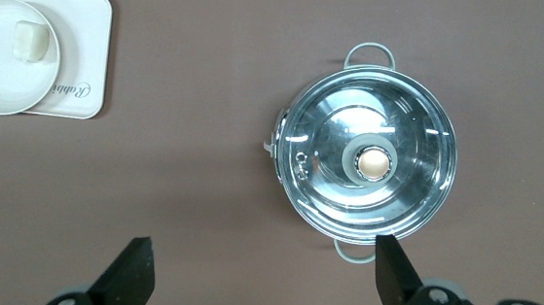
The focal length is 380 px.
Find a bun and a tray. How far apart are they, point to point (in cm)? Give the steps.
Bun: pixel (31, 42), depth ~ 64.0 cm
Tray: pixel (83, 56), depth ~ 64.4 cm
Difference across the image ~ 9.1 cm
Depth difference = 64.4 - 64.0 = 0.4 cm
Straight-line distance = sqrt(difference across the image**2 + depth difference**2) = sqrt(9.1**2 + 0.4**2) = 9.1 cm
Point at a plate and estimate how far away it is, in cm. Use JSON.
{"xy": [1, 71], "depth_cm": 64.9}
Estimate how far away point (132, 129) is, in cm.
64.9
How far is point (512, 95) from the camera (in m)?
0.625
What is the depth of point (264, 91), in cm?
63.9
